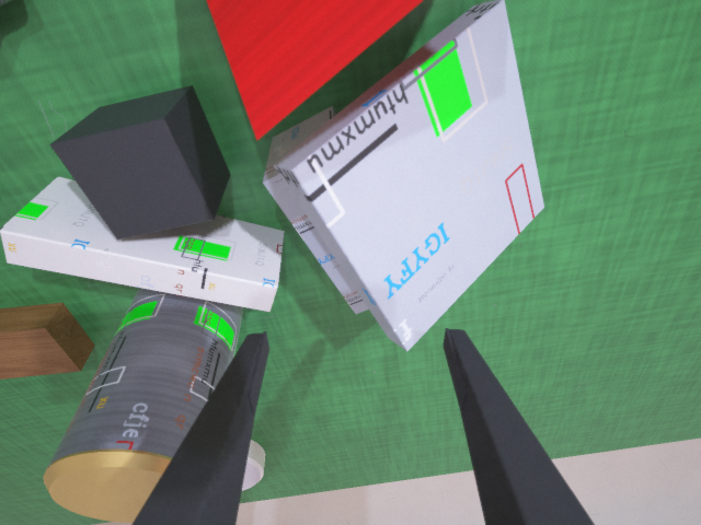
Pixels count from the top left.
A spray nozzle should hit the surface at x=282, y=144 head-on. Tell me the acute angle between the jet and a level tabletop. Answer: About 0 deg
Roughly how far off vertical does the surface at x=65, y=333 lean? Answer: About 0 deg
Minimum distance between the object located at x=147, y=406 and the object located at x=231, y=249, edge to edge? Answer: About 20 mm
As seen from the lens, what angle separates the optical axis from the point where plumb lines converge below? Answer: About 39 deg
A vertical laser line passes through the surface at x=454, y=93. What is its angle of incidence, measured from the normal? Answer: About 34 deg
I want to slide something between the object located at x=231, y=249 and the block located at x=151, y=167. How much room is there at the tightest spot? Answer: About 4 mm
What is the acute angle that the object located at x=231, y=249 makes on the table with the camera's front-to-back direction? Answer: About 66 deg
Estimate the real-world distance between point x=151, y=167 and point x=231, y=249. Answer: About 60 mm
